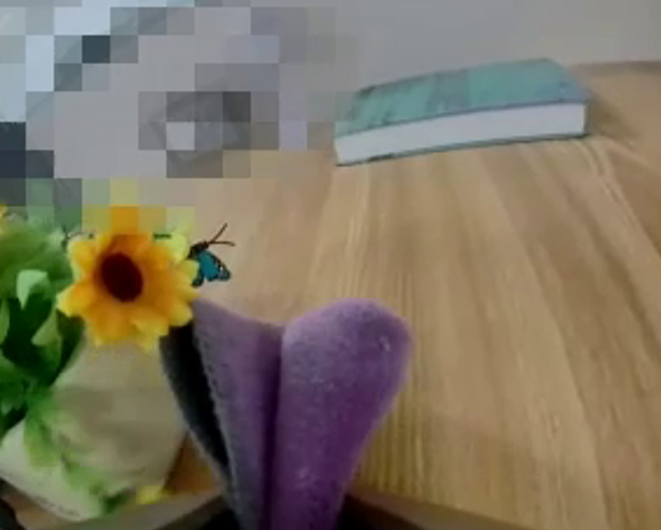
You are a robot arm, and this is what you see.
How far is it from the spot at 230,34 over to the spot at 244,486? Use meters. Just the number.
0.568

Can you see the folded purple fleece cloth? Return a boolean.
true

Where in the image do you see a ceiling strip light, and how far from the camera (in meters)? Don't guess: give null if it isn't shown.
null

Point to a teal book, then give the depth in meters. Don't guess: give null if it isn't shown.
462,109, 0.320m

